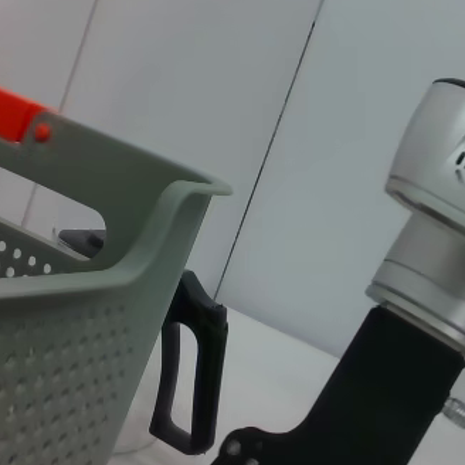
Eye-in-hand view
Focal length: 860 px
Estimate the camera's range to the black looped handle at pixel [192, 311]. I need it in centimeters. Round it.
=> 52 centimeters
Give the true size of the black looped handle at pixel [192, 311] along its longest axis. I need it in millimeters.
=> 102 millimeters
